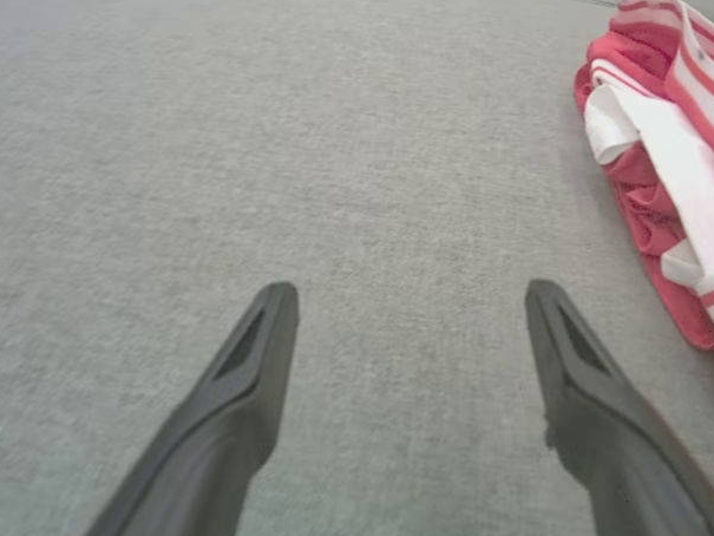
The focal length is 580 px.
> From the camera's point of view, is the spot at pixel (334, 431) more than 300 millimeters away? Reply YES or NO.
NO.
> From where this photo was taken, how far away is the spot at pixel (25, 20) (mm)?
286 millimeters.
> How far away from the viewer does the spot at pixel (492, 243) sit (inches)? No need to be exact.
7 inches.
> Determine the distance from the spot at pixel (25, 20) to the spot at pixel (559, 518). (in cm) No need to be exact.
31 centimeters.
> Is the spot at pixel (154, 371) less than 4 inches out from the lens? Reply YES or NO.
NO.
